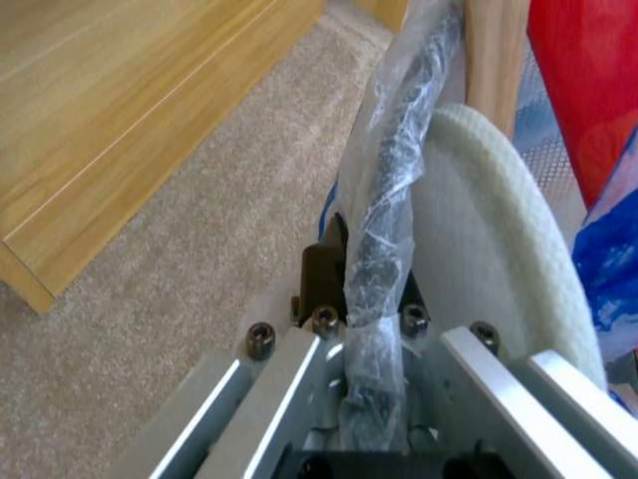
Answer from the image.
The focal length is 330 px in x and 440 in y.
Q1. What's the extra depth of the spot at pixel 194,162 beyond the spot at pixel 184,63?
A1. 59 mm

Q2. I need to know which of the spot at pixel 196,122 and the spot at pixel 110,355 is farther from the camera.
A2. The spot at pixel 196,122

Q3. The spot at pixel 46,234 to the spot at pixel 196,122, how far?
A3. 193 mm

